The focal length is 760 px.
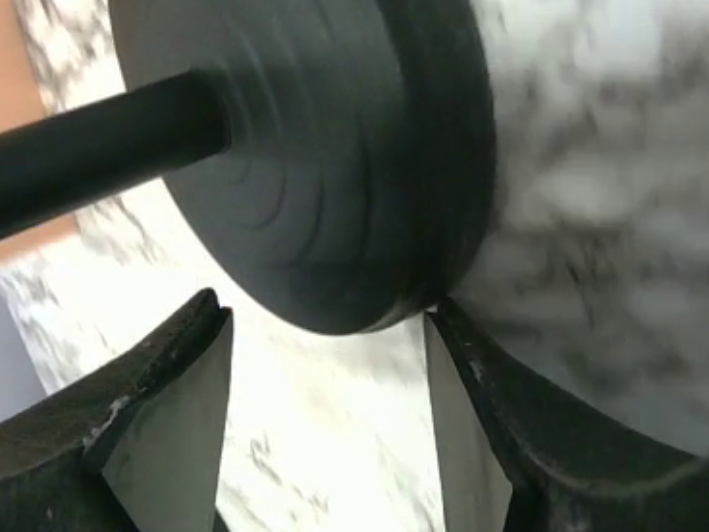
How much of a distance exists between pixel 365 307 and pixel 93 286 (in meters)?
0.251

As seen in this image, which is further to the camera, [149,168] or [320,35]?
[149,168]

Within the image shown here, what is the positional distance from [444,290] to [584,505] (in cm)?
9.4

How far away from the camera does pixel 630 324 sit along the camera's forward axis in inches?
4.57

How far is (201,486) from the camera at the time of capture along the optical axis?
4.80 inches

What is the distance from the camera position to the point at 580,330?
125 millimetres

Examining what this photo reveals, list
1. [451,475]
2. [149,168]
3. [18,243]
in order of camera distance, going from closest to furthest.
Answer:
[451,475]
[149,168]
[18,243]

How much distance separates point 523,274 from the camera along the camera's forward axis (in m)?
0.130

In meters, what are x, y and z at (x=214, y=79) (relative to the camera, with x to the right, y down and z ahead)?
(-0.027, -0.036, 0.144)

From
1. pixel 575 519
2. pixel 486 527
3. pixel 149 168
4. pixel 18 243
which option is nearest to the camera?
pixel 575 519

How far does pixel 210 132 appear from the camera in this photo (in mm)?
145

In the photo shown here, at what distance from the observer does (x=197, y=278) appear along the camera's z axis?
0.249 meters

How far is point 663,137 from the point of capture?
0.098m

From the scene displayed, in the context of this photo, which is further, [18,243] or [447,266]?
[18,243]

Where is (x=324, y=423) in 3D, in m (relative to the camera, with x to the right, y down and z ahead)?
(-0.009, 0.045, 0.220)

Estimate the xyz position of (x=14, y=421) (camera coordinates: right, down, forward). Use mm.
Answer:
(-41, 19, 91)

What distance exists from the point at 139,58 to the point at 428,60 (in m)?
0.084

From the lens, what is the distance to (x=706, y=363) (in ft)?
0.356

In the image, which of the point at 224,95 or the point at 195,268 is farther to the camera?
the point at 195,268

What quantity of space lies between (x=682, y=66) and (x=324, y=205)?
64mm

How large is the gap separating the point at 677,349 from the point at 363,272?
53 mm

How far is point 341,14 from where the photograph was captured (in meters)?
0.111

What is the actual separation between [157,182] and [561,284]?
15.5cm
